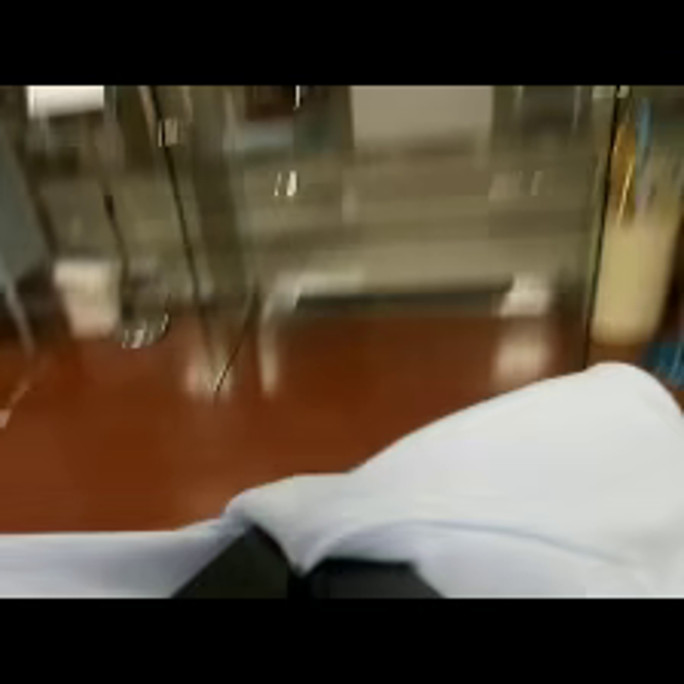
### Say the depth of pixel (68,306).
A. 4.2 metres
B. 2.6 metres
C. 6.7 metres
B. 2.6 metres

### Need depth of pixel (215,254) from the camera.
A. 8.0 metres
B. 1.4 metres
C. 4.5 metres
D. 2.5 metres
D. 2.5 metres

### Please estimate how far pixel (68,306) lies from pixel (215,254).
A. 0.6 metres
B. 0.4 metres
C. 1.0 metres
A. 0.6 metres

